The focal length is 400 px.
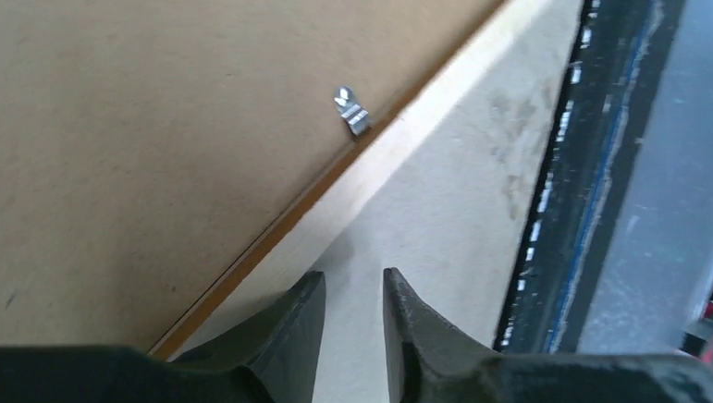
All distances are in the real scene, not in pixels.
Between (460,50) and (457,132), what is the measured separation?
0.113 ft

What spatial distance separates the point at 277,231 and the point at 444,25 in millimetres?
104

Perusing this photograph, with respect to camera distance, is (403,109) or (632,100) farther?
(632,100)

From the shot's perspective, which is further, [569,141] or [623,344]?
[623,344]

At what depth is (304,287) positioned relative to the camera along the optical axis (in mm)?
120

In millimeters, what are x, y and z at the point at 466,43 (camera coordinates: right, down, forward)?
(47, -67, 167)

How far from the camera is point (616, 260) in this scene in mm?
318

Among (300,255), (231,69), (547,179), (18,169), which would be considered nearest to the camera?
(18,169)

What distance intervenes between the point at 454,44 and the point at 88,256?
14.8 cm

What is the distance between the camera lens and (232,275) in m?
0.132

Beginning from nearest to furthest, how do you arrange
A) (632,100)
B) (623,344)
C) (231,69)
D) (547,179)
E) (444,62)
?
(231,69) → (444,62) → (547,179) → (632,100) → (623,344)

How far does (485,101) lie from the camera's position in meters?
0.183

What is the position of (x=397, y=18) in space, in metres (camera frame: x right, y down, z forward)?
(0.015, -0.065, 0.142)

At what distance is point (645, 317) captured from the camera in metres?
0.417

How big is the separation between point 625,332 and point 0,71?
0.489 metres

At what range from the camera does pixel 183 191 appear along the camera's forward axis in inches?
4.35

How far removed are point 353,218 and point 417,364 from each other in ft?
0.302

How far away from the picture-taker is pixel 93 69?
9.2cm

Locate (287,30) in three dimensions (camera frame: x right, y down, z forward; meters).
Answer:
(-0.020, -0.050, 0.118)

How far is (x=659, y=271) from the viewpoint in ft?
1.315

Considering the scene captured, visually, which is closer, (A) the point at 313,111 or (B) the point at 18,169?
(B) the point at 18,169

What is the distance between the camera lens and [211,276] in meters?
0.124

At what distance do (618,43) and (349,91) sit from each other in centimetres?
19.7
